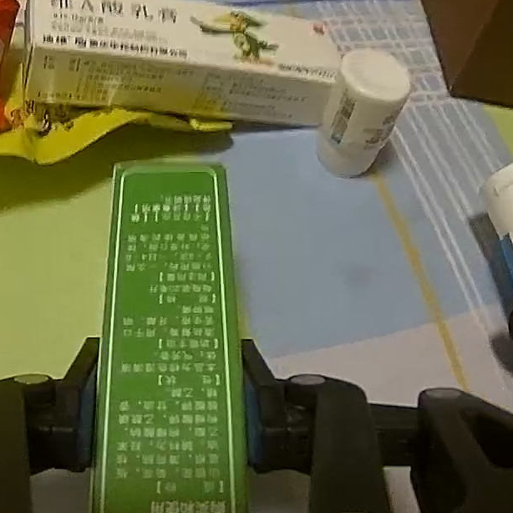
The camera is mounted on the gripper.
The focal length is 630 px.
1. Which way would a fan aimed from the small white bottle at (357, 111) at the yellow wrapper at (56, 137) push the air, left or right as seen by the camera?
left
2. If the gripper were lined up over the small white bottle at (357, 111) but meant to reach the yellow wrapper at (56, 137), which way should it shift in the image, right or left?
left
